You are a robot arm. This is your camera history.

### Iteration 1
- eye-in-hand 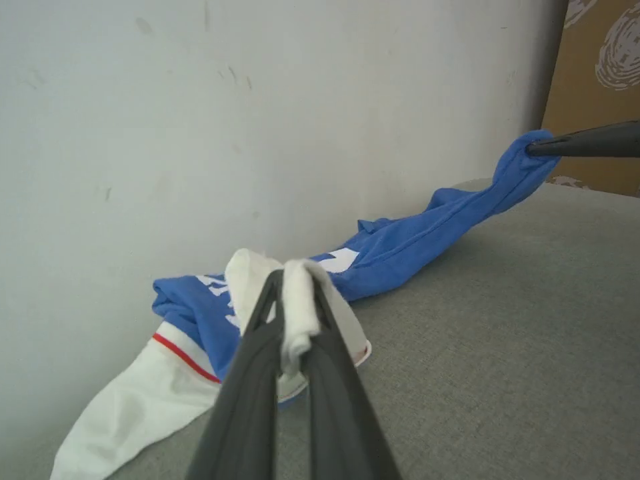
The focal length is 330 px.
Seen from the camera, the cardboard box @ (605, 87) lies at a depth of 31.6in.
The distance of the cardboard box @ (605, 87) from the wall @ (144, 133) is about 40.8in.
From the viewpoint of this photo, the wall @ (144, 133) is 11.9in away.
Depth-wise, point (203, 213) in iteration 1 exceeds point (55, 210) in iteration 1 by 3.9in.

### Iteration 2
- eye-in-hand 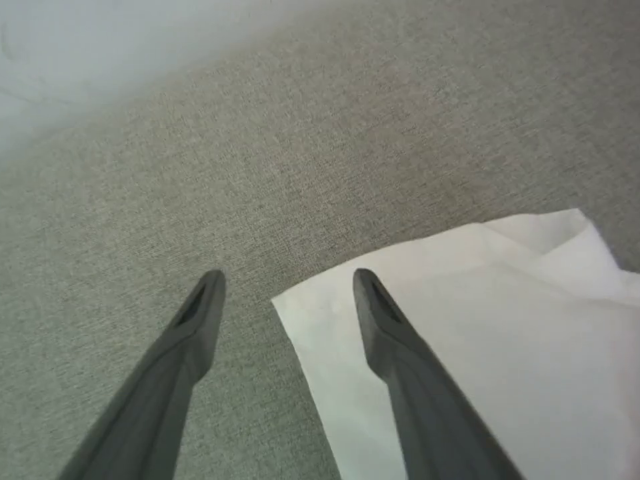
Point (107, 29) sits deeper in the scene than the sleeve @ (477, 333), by 4.3in.

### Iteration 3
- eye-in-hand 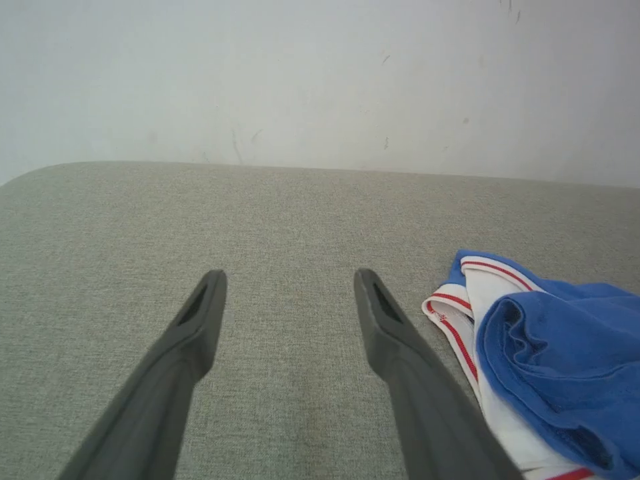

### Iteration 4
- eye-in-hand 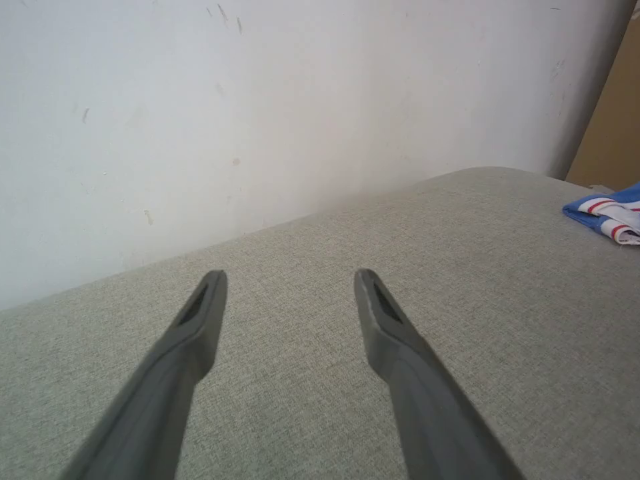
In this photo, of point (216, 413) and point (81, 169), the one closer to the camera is point (216, 413).

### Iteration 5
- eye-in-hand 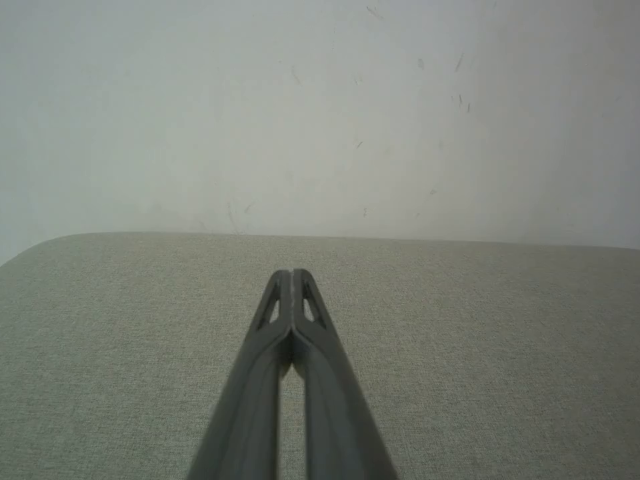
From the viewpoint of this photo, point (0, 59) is 18.9in away.
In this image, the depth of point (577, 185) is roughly 25.9in.
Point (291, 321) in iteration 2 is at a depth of 5.6in.
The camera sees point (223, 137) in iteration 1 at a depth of 14.1in.
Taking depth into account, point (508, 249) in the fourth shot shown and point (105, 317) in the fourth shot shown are 13.0in apart.
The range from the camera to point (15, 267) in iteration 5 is 15.9in.
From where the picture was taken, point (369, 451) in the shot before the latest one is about 5.9in away.
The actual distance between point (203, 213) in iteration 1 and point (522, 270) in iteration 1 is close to 13.1in.
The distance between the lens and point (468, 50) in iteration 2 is 7.5in.
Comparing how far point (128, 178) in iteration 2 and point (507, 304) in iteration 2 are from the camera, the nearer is point (507, 304) in iteration 2.
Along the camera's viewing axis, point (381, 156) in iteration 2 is 6.6in out.
